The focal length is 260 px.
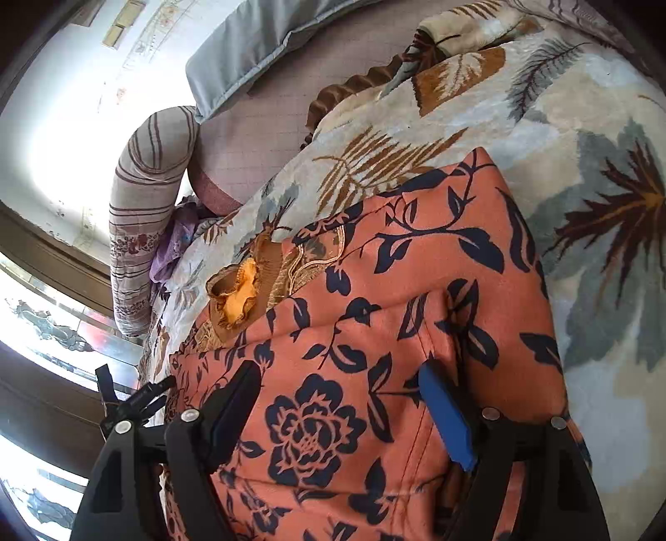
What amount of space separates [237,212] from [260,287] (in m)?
0.303

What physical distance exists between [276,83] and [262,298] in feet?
1.123

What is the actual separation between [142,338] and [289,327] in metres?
1.222

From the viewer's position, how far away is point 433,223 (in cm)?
13.3

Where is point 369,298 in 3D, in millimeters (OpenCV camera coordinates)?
(18, 3, 151)

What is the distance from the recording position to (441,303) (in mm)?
114

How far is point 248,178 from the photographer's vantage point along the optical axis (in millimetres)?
426

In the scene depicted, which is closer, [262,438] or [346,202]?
[262,438]

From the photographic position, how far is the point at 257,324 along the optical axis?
21.9 centimetres

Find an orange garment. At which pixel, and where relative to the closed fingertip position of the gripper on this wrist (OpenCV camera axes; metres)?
[374,316], offset (0.019, -0.024, 0.011)

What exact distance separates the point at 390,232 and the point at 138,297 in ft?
2.415

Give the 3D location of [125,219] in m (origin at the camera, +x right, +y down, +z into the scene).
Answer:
(-0.406, -0.141, 0.351)

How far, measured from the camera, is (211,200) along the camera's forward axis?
1.593ft

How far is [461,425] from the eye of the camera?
0.228 feet

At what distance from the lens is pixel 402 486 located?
0.284 feet

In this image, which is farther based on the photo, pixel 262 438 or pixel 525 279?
pixel 262 438

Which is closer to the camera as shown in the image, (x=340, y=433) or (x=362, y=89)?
(x=340, y=433)

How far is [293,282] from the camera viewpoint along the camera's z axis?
0.209m
